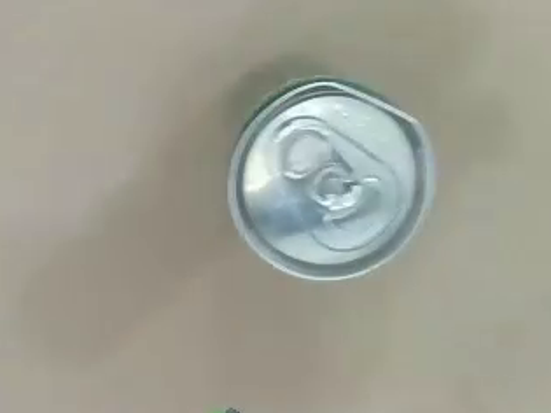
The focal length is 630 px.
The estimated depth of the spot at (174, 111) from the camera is 28.5 cm.
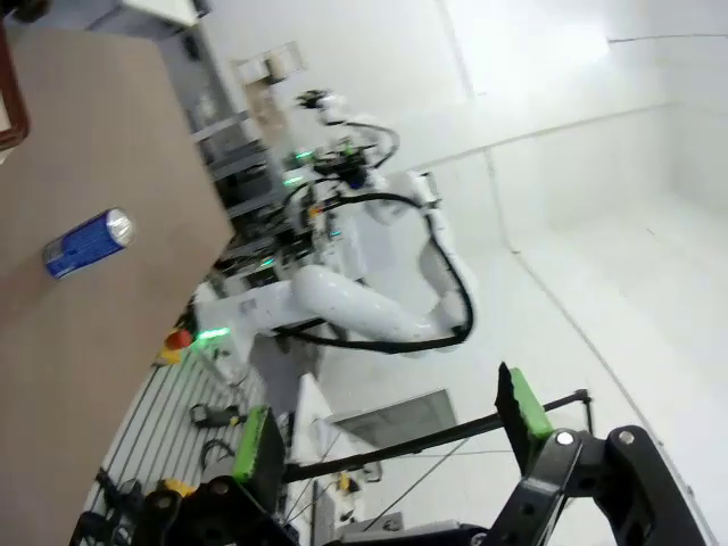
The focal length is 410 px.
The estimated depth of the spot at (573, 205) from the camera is 425.7 cm.
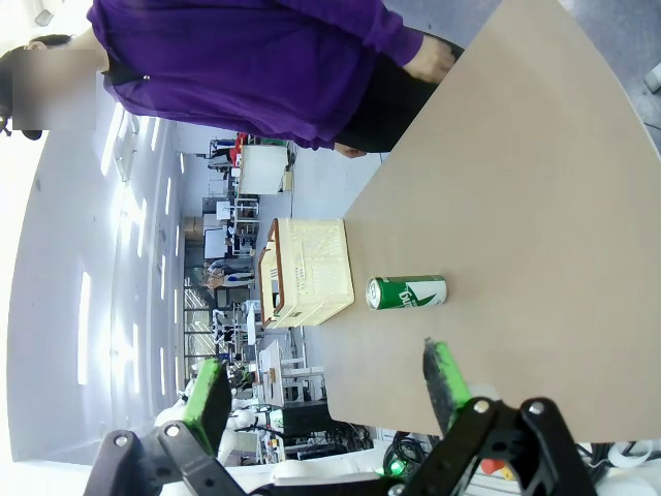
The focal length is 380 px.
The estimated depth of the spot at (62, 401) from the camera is 225.2 cm.
